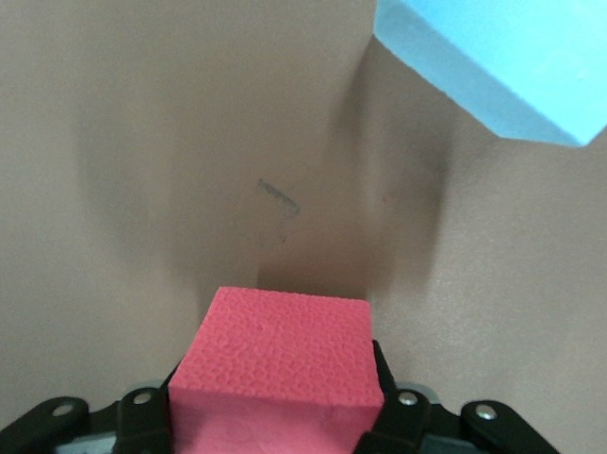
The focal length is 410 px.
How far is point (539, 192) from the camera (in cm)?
15.2
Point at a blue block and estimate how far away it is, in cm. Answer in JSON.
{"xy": [537, 44], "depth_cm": 8.8}
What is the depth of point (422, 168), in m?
0.155
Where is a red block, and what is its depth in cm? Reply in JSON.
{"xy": [274, 389], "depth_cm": 11.0}
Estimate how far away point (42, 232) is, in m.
0.180
